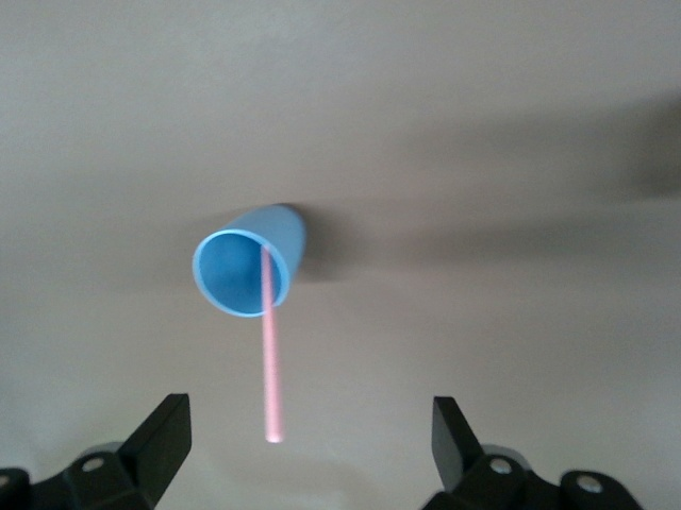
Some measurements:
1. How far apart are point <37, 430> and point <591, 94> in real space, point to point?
84.7 centimetres.
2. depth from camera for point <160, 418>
13.0 centimetres.
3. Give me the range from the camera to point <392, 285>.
43.0 centimetres.
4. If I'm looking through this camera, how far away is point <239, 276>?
38.5 centimetres.
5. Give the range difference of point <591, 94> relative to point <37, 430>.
-31.1 centimetres.
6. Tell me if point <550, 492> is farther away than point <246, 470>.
No.
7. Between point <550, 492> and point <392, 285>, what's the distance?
33.0 centimetres.
